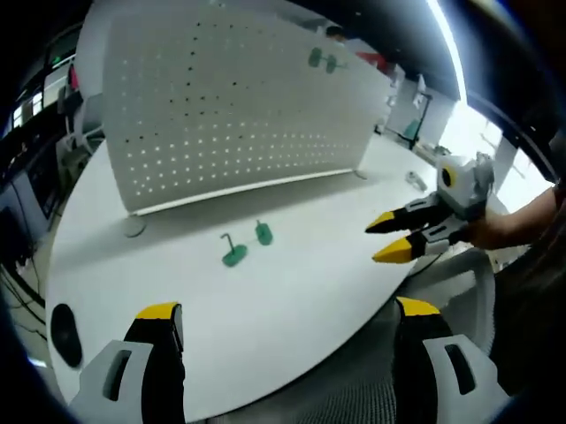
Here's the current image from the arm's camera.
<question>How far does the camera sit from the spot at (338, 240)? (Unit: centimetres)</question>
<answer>35.9 centimetres.</answer>
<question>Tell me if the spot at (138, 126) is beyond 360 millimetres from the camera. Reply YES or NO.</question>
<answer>NO.</answer>
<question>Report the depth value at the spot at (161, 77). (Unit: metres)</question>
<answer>0.168 metres.</answer>
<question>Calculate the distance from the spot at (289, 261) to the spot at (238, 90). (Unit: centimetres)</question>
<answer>30.1 centimetres.</answer>
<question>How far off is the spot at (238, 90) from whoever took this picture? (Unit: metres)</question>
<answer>0.258 metres.</answer>
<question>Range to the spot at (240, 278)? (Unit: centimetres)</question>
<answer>25.6 centimetres.</answer>
